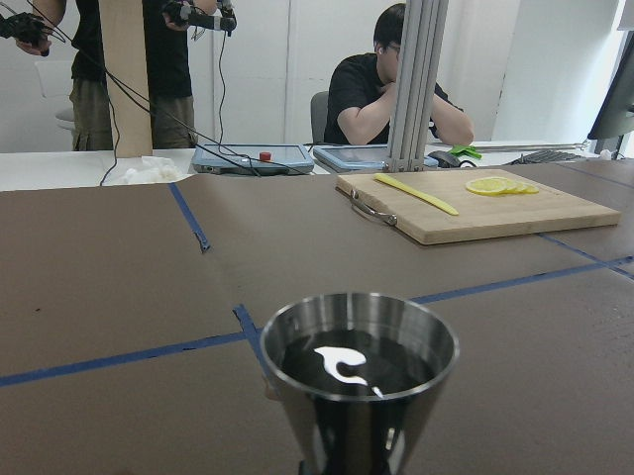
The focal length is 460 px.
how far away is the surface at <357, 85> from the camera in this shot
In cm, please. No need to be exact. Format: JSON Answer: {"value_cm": 157}
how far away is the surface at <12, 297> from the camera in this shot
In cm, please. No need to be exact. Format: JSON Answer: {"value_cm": 37}
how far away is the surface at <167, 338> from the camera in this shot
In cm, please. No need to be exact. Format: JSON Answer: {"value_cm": 33}
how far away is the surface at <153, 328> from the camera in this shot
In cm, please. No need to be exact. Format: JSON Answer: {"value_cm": 34}
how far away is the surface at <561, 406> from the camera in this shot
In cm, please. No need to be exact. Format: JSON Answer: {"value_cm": 29}
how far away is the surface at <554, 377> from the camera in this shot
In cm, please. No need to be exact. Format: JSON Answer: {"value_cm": 32}
